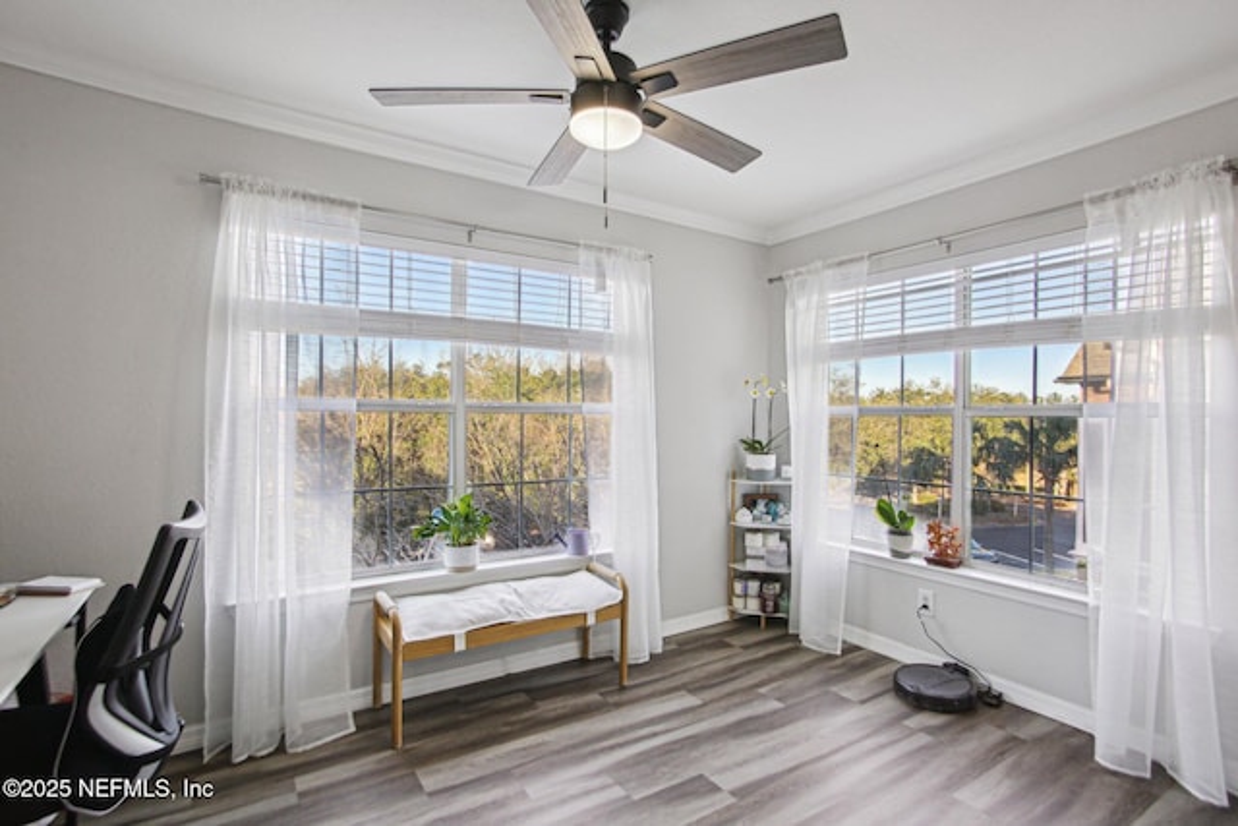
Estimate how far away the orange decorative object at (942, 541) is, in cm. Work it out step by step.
Opposite edges: (942, 521), (942, 567)
Real size ≈ 25.0 cm
Apparent size = 567 − 521 = 46 px
Focal length ≈ 610 px
Depth = focal length × real size / apparent size = 610 × 25.0 / 46 = 331.5 cm
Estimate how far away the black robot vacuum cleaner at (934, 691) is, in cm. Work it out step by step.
Opposite edges: (893, 684), (977, 691)
Real size ≈ 41.5 cm
Apparent size = √((977 − 893)² + (691 − 684)²) = 84 px
Depth = focal length × real size / apparent size = 610 × 41.5 / 84 = 301.4 cm
